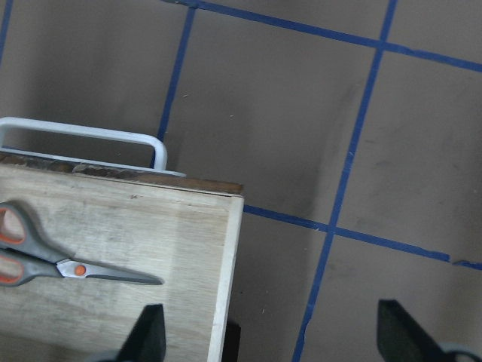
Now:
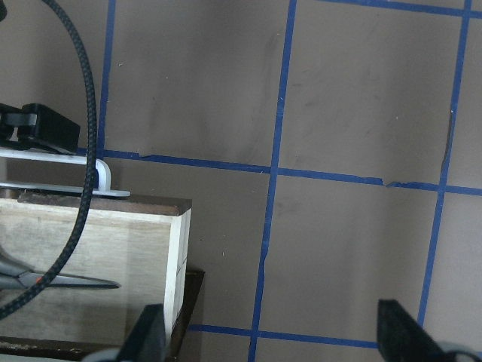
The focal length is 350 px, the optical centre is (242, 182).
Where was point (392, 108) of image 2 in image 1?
[471, 180]
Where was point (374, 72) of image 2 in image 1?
[457, 139]
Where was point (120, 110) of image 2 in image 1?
[177, 143]
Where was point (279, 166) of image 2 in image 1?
[338, 225]
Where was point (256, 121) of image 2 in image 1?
[320, 173]
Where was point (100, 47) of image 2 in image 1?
[166, 74]
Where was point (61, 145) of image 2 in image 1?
moved
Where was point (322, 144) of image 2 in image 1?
[388, 209]
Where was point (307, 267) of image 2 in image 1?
[353, 339]
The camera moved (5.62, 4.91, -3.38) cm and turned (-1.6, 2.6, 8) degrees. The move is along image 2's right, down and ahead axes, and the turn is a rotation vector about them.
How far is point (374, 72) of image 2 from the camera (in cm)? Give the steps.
Match in image 1: (457, 139)
Lens distortion: small
Corrected for the turn = (457, 139) rotated by (1.6, -2.6, -8) degrees = (428, 102)
Parallax in x = 428 - 374 = 54 px
Pixels from centre = 428 - 242 = 186 px
Depth = (focal length × move right - pixels from centre × move ahead) / parallax = (350 × 5.62 - 186 × (-3.38)) / 54 = (1967 - (-628.68)) / 54 = 2595.68 / 54 = 48.1 cm
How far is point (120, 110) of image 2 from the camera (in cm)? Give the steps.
Match in image 1: (177, 143)
Lens distortion: small
Corrected for the turn = (177, 143) rotated by (1.6, -2.6, -8) degrees = (155, 143)
Parallax in x = 155 - 120 = 35 px
Pixels from centre = 155 - 242 = -87 px
Depth = (focal length × move right - pixels from centre × move ahead) / parallax = (350 × 5.62 - (-87) × (-3.38)) / 35 = (1967 - 294.06) / 35 = 1672.94 / 35 = 47.8 cm
